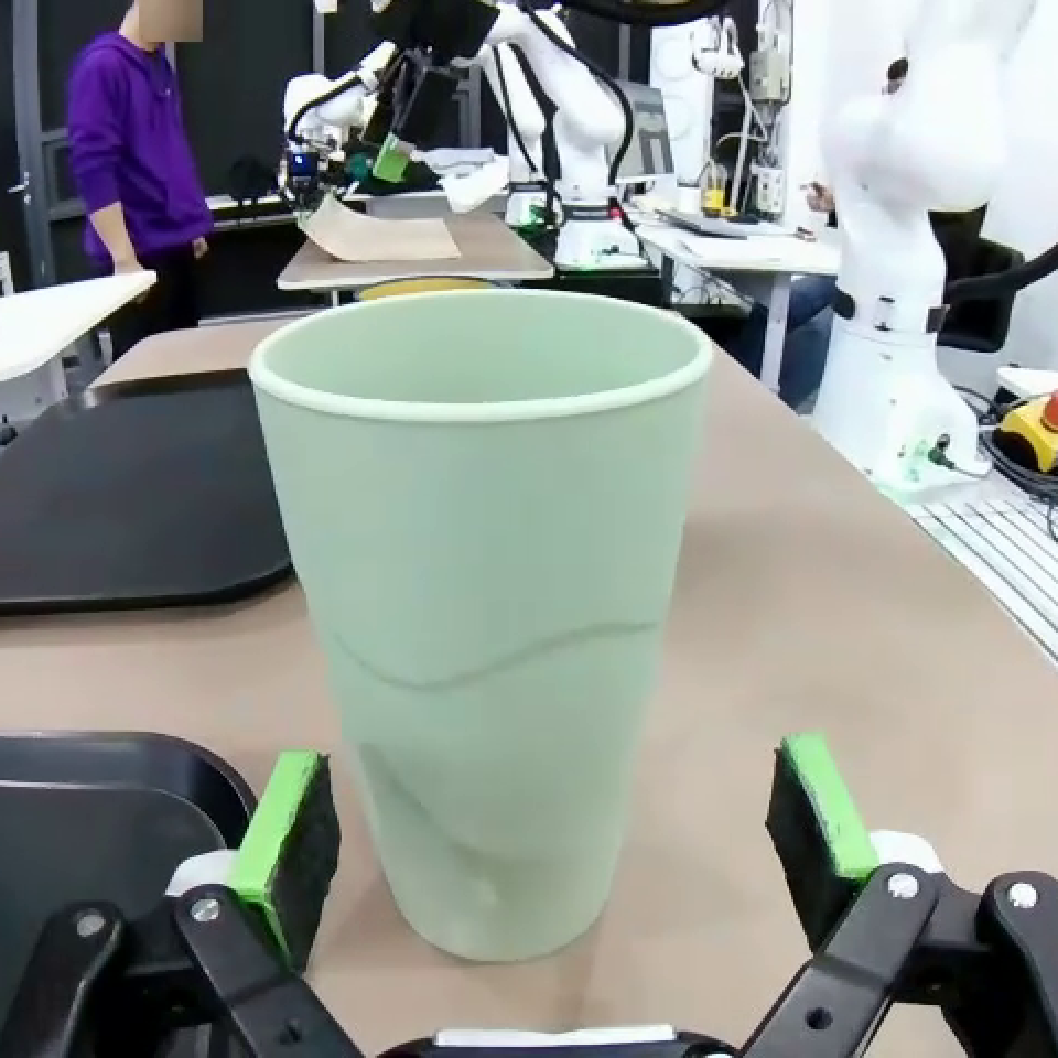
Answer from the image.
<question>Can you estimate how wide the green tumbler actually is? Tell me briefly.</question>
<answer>2.8 in wide.</answer>
